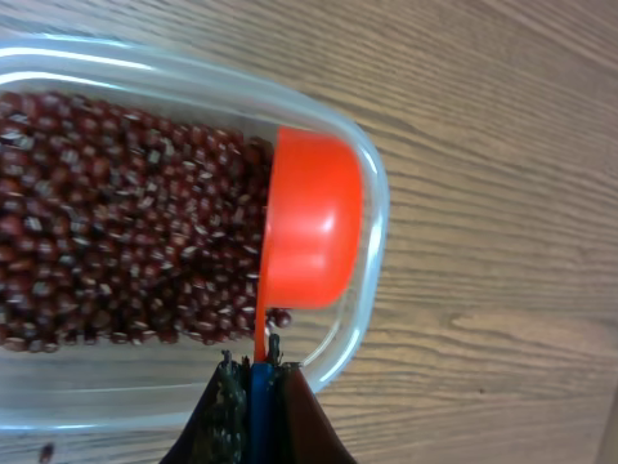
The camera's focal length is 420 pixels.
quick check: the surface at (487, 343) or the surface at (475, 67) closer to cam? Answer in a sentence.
It's the surface at (475, 67).
